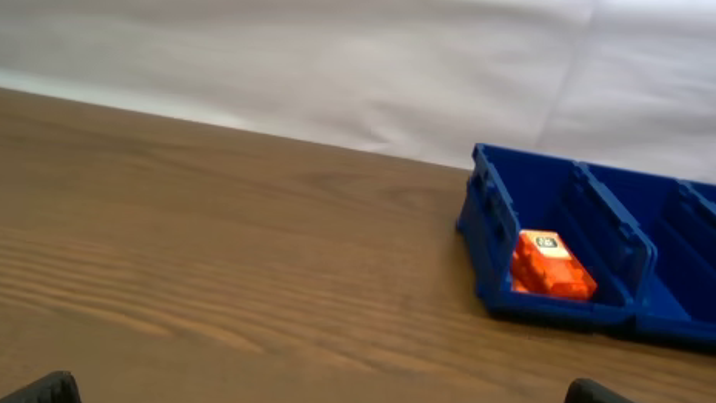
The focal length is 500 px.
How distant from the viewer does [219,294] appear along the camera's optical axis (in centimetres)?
35.4

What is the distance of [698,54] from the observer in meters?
0.563

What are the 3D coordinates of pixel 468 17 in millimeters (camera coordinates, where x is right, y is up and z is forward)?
(115, 193, 546)

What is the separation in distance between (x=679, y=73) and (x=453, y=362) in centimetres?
43.7

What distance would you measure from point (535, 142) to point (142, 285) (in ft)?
1.530

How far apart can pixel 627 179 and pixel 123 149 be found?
504 millimetres

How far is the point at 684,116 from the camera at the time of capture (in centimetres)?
59.5

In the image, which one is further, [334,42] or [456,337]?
[334,42]

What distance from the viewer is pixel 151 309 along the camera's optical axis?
32.6cm

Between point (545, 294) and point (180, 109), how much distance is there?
464mm

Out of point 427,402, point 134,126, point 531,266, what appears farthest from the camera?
point 134,126

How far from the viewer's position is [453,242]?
481mm

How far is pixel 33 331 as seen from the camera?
0.949 ft

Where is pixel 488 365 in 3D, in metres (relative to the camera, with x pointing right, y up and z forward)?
(0.089, -0.113, 0.346)

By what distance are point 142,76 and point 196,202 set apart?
0.764 feet

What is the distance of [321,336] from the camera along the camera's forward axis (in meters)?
0.339

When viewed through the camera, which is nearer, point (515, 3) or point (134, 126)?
point (515, 3)

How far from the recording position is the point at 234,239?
0.416 metres

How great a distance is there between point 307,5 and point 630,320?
428mm

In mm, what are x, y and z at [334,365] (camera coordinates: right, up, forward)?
(-15, -106, 318)

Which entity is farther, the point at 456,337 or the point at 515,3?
the point at 515,3

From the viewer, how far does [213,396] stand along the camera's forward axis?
277 millimetres

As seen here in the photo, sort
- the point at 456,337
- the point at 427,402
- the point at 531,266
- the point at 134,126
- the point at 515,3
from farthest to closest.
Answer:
the point at 134,126 > the point at 515,3 > the point at 531,266 > the point at 456,337 > the point at 427,402
